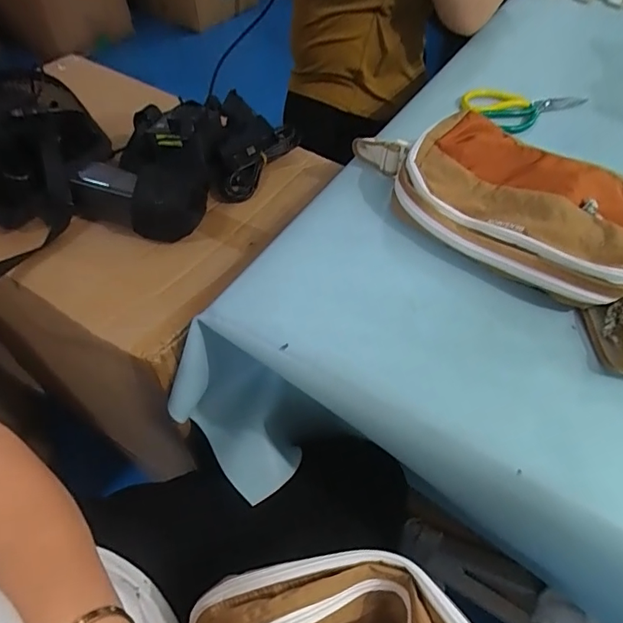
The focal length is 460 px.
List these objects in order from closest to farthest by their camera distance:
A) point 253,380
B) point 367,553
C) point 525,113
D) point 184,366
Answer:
point 367,553
point 184,366
point 253,380
point 525,113

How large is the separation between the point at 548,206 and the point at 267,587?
0.432m

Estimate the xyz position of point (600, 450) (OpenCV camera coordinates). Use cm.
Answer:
(22.8, 11.0, 36.3)

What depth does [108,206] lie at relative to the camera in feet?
1.851

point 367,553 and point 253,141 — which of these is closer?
point 367,553

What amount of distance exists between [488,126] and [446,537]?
63.8 centimetres

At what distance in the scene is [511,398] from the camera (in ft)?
1.285

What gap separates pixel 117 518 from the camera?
1.511 ft

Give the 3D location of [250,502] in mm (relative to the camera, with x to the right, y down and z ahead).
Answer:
(-62, 196, 468)

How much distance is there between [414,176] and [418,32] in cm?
48.6

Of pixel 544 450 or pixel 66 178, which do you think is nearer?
pixel 544 450

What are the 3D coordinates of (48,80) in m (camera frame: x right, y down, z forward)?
(-0.350, -0.306, 0.614)

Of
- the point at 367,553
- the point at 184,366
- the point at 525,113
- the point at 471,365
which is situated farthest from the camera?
the point at 525,113

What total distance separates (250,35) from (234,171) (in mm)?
504

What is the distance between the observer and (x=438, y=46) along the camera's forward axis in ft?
2.656

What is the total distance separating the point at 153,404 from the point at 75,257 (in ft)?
0.630

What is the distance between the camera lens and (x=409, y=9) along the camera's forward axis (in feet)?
2.531

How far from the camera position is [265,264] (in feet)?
1.550

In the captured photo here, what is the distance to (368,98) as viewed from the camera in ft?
2.726

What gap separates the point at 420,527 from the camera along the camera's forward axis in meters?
0.773

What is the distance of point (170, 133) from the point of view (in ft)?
1.835

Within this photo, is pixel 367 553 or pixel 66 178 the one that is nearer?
pixel 367 553

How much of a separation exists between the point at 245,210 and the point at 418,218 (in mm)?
230
